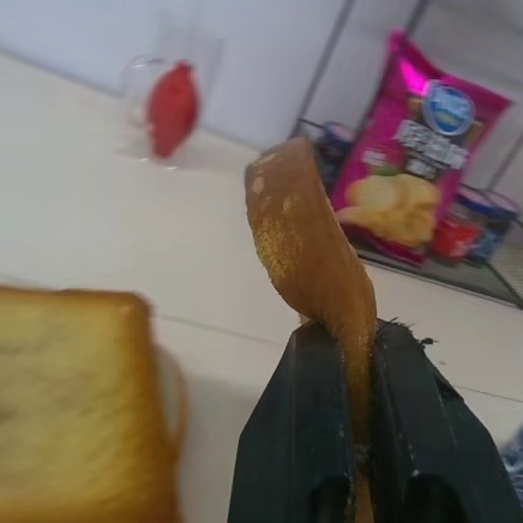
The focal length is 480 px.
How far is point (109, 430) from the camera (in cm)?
16.0
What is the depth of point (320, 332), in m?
0.084
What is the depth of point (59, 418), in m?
0.157
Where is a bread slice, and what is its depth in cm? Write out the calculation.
Position in the image: (308, 240)
Opposite edges: (290, 305), (366, 272)
Size in the image = √((366 - 290)² + (305 - 272)²) = 83 px
Actual size ≈ 1.5 cm
Distance from the camera = focal length × actual size / size in the image = 480 × 1.5 / 83 = 8.7 cm
